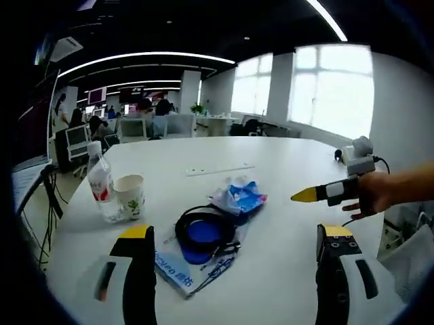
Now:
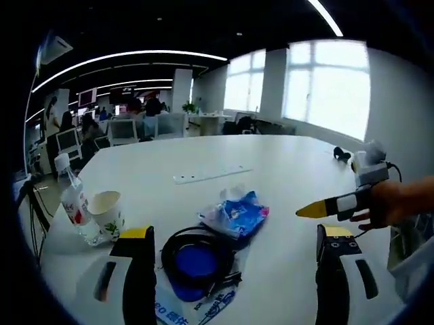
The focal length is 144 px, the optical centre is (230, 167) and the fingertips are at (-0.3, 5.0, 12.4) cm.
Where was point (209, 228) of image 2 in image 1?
[216, 207]
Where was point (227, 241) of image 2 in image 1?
[230, 219]
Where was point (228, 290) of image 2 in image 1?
[229, 256]
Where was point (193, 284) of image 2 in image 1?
[200, 248]
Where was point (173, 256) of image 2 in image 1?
[185, 229]
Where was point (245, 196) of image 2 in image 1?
[247, 184]
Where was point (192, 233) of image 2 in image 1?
[202, 212]
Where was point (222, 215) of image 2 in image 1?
[227, 195]
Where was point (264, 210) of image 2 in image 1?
[263, 197]
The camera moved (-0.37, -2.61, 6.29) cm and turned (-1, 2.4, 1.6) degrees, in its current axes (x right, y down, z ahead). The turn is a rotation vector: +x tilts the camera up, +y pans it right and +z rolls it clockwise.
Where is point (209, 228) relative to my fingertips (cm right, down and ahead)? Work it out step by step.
Same point in image 1: (216, 207)
Lens distortion: too large to triangulate
Estimated depth ≈ 23.7 cm
Right of the camera ≈ -3.7 cm
Down from the camera ≈ 10.8 cm
From the fingertips = (right, down, depth) − fingertips = (-3.7, 10.8, 23.7) − (-0.3, 5.0, 12.4) = (-3.4, 5.8, 11.3) cm
Is that point where the fingertips would close? no
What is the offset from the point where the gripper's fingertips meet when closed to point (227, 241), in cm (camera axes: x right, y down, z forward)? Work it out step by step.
Same point in image 1: (230, 219)
Lens distortion: too large to triangulate
Estimated depth ≈ 21.9 cm
Right of the camera ≈ -0.6 cm
Down from the camera ≈ 12.4 cm
From the fingertips = (right, down, depth) − fingertips = (-0.6, 12.4, 21.9) − (-0.3, 5.0, 12.4) = (-0.3, 7.4, 9.5) cm
Is that point where the fingertips would close? no
